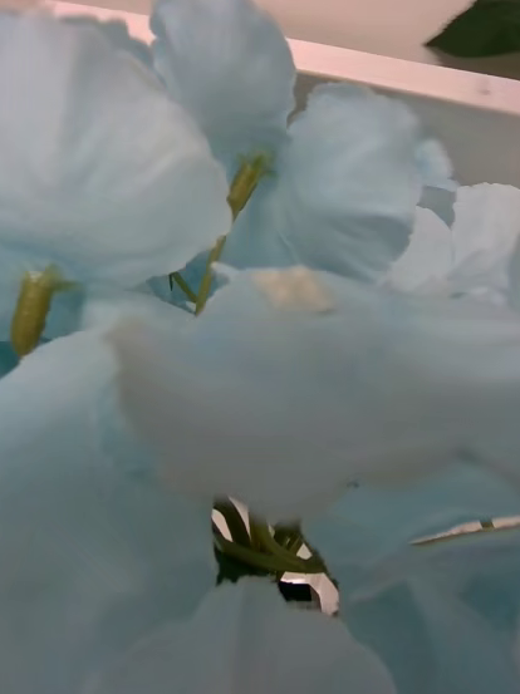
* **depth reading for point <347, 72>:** 212 mm.
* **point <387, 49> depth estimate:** 329 mm.
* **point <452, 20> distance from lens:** 321 mm.
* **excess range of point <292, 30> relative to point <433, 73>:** 130 mm.
